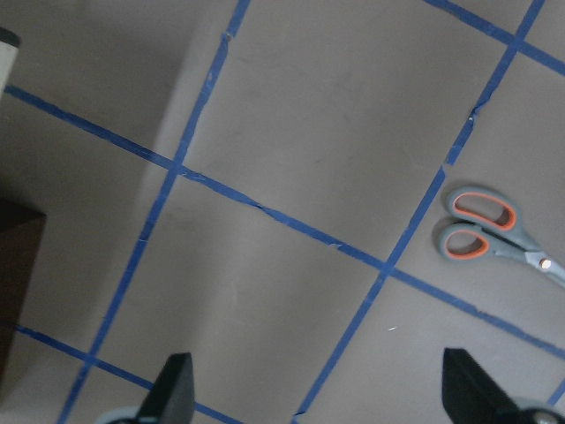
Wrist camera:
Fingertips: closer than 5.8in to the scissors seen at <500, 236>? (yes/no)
no
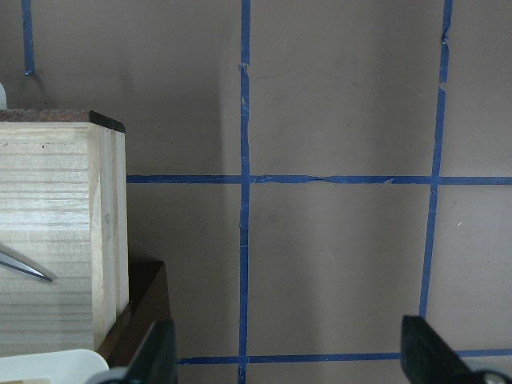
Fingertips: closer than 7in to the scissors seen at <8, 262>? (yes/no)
no
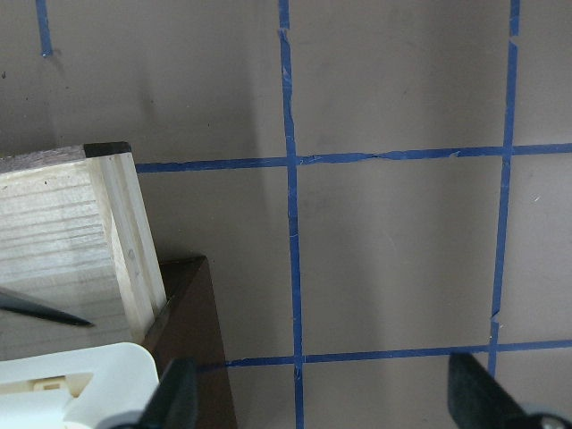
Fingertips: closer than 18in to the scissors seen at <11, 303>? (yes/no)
yes
